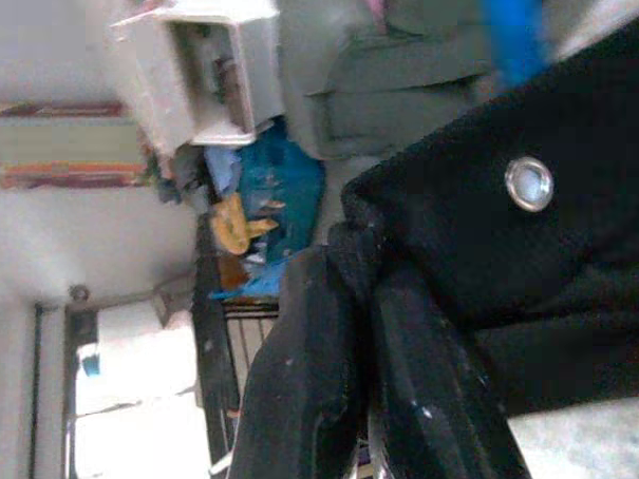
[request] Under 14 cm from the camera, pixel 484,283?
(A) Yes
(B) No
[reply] A
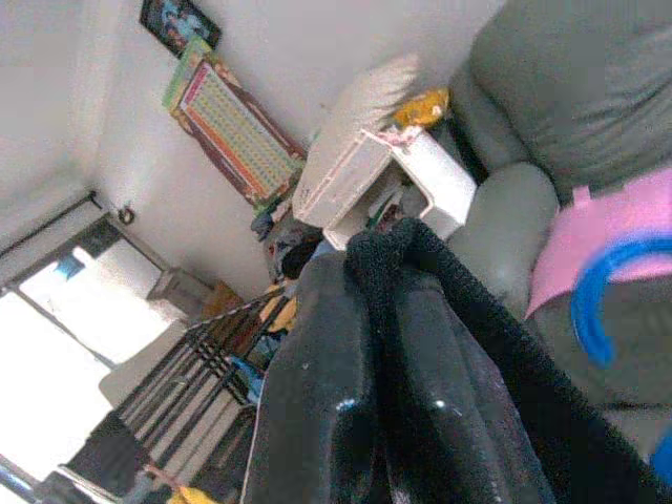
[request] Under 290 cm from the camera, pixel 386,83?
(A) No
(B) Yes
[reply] B
